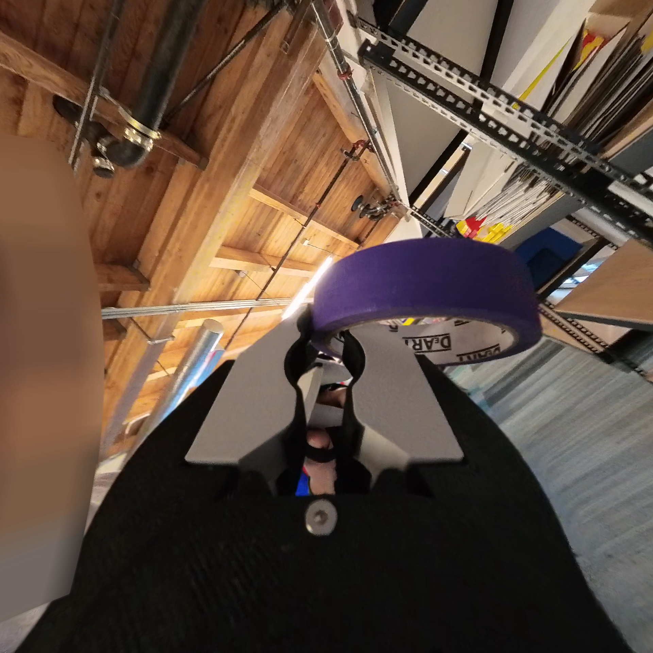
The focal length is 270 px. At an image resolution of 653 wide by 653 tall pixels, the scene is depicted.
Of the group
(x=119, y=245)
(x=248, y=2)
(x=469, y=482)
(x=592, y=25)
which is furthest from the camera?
(x=119, y=245)

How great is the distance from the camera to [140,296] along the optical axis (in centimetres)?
262.2

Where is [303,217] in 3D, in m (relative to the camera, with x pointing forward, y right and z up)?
(3.710, -0.315, 1.476)

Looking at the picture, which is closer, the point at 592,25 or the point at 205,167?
the point at 592,25

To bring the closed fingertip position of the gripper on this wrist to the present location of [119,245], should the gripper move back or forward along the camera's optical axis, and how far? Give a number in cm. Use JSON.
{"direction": "forward", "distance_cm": 221.6}

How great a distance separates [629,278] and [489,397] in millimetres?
2176

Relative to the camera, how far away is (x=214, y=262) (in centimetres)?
296.1

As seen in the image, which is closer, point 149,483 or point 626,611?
point 149,483

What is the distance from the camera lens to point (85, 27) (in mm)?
1430

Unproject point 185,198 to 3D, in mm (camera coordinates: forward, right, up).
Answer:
(2277, -1175, 1067)

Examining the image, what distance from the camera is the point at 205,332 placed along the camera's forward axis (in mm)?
3062

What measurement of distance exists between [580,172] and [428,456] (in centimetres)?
84.6

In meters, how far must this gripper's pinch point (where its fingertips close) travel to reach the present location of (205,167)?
2.532

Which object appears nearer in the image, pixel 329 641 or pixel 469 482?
pixel 329 641

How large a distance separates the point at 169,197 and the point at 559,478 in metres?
3.420

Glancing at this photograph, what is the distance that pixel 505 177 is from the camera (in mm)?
728

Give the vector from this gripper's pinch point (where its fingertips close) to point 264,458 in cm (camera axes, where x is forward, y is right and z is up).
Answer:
(-8.6, -1.4, -4.6)

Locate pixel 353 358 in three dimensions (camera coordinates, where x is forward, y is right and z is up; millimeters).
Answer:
(99, 10, -12)

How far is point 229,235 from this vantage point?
330.8cm

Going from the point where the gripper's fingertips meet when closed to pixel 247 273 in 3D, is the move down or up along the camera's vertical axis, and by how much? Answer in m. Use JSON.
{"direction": "up", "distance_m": 0.788}

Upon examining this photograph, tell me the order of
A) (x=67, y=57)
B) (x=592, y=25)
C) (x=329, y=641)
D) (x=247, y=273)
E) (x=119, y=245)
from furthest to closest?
1. (x=247, y=273)
2. (x=119, y=245)
3. (x=67, y=57)
4. (x=592, y=25)
5. (x=329, y=641)

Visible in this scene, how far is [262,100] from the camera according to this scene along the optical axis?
1.924 meters

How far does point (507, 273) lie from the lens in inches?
3.78

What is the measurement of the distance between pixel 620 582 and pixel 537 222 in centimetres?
138.7

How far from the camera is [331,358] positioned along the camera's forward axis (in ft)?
0.701

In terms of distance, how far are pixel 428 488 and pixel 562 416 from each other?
2568mm

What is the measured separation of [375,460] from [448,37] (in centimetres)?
136.1
